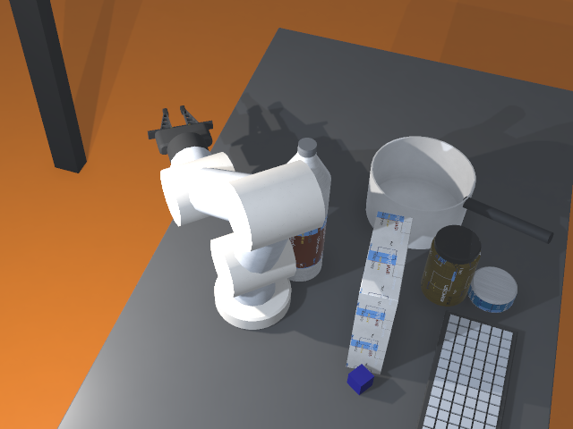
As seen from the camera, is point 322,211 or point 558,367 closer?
point 322,211

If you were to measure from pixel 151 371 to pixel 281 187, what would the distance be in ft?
1.45

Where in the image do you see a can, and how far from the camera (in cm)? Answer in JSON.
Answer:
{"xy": [492, 290], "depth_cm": 139.5}

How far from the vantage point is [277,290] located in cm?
137.8

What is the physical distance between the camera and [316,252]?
1386 millimetres

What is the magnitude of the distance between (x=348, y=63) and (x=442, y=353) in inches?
32.47

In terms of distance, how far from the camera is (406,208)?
141.6cm

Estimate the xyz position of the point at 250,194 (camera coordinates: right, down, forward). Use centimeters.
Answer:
(-5.0, -2.8, 105.8)

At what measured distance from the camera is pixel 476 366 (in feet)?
4.30

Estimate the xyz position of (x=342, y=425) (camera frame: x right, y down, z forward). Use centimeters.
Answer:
(9.1, 34.3, 125.0)

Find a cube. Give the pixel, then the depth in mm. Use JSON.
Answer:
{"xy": [360, 379], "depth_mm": 1272}

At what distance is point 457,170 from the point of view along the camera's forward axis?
5.050ft

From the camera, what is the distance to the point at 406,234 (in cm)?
123.3

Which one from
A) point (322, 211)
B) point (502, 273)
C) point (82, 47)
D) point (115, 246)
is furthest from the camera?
point (82, 47)

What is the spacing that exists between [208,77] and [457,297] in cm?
166.7

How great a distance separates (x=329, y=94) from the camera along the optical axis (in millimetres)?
1792

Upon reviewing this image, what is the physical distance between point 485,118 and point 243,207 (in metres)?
0.90

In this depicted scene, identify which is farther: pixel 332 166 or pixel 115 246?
pixel 115 246

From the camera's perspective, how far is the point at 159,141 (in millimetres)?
1443
